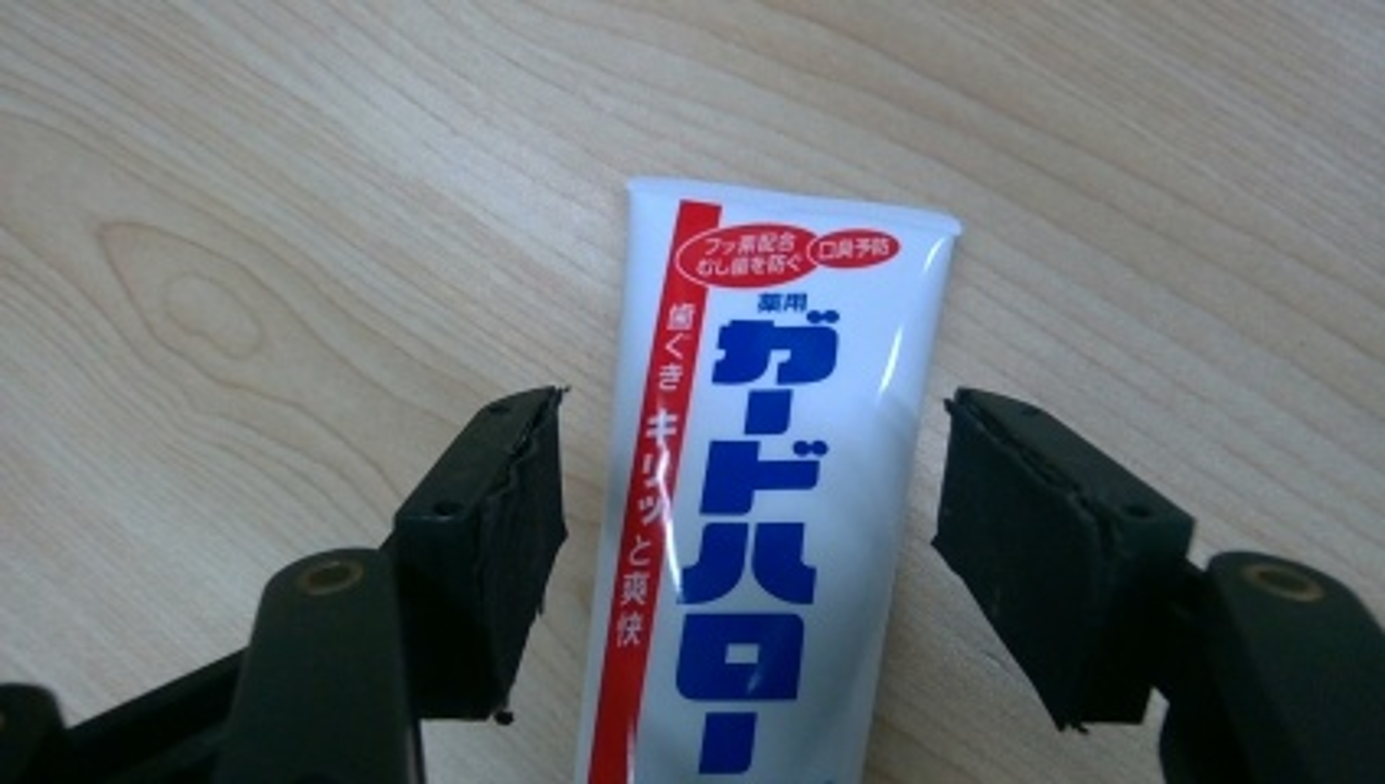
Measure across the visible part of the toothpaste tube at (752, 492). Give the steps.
Actual size ~ 4.6 cm
Edge pixels: (611, 479), (903, 506)
Size in the image = sqrt((903 - 611)**2 + (506 - 479)**2) = 293 px
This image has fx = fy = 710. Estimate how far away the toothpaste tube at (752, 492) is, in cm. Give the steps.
Depth = focal length * actual size / size in the image = 710 * 4.6 / 293 = 11.1 cm
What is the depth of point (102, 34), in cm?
15.3
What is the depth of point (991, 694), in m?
0.125
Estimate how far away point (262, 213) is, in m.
0.146
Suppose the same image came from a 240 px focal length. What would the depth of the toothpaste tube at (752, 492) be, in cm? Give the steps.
Depth = focal length * actual size / size in the image = 240 * 4.6 / 293 = 3.8 cm
